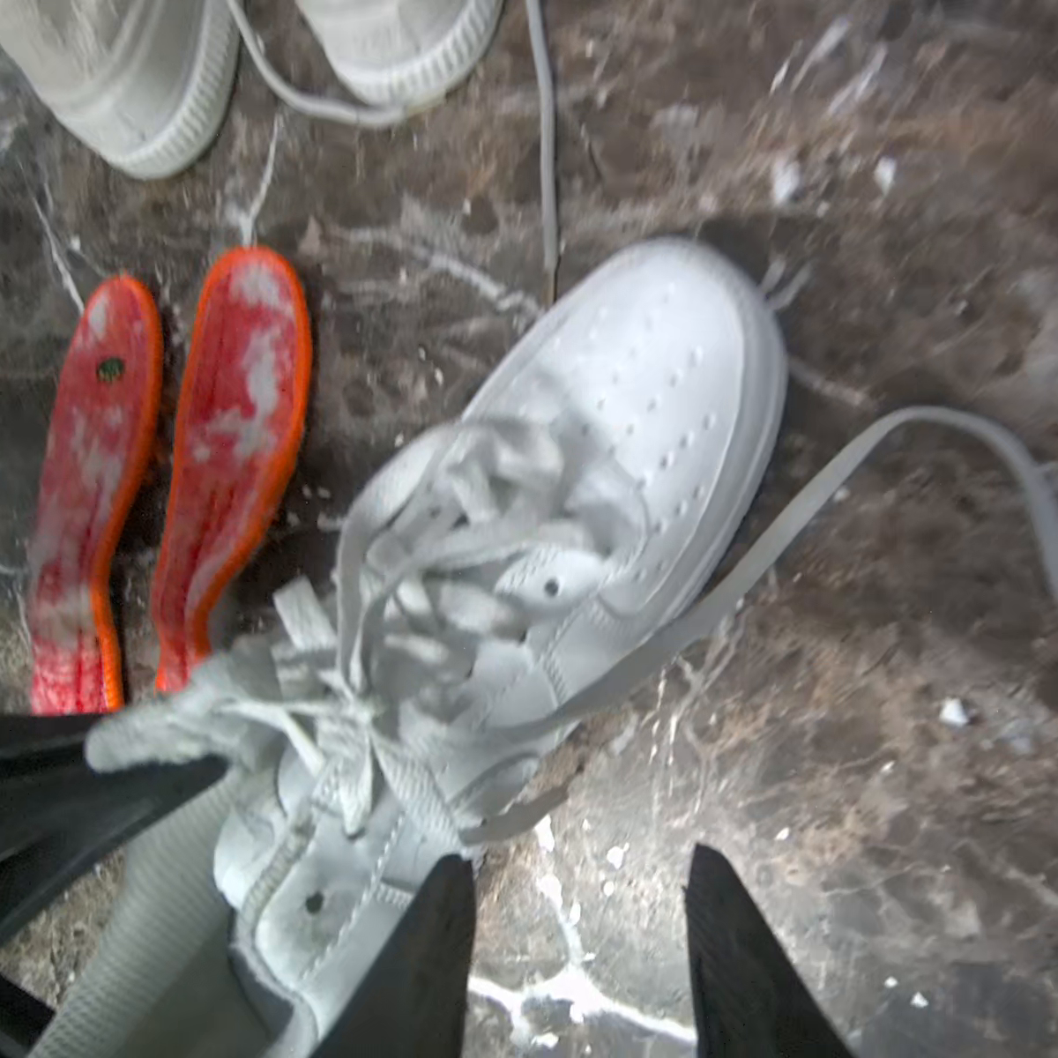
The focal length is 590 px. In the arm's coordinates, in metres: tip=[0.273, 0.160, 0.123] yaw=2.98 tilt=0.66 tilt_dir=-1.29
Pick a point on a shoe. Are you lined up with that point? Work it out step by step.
Shoe: at (129, 68)
Going straight down, the gripper lands at: (679, 747)
Gap right in the picture ≈ -0.219 m
Gap up in the picture ≈ 0.256 m
Picture right, in the arm's axes = (cos(yaw), sin(yaw)) = (cos(2.98), sin(2.98)) = (-0.987, 0.161)
Picture up, in the arm's axes = (-sin(yaw), cos(yaw)) = (-0.161, -0.987)
Move = gap right * picture right + gap up * picture up = -0.219 * (-0.987, 0.161) + 0.256 * (-0.161, -0.987) = (0.175, -0.288) m
New position = tip + move = (0.273, 0.160) + (0.175, -0.288) = (0.448, -0.128) m
Distance to move = sqrt(0.175^2 + (-0.288)^2) = 0.337 m
Lined up (within 0.02 m)? 0.337 >= 0.02, so no
